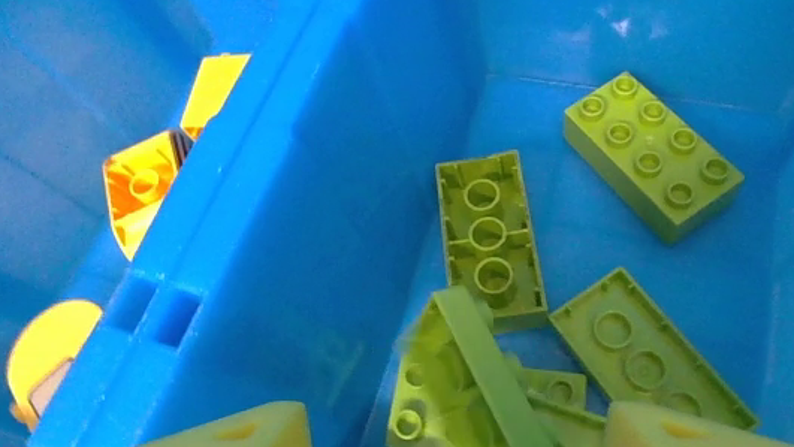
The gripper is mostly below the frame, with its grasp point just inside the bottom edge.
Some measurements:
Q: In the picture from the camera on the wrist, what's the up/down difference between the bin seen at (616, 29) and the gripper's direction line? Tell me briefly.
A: 3.7 centimeters up.
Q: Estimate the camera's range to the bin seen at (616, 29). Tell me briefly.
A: 22.0 centimeters from the camera.
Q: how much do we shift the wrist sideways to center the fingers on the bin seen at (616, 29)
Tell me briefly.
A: 6.1 centimeters right, approximately.
